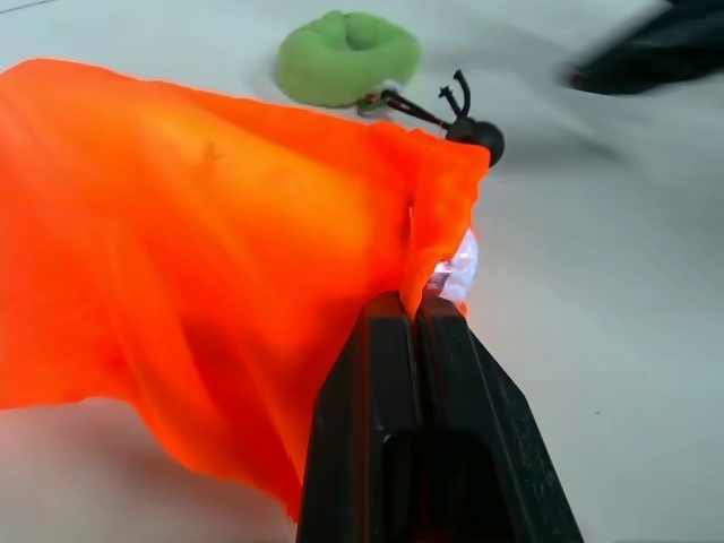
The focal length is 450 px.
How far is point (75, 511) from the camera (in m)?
0.10
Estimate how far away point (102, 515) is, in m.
0.10
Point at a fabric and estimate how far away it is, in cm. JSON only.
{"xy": [337, 59], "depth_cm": 21.3}
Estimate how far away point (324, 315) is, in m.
0.11
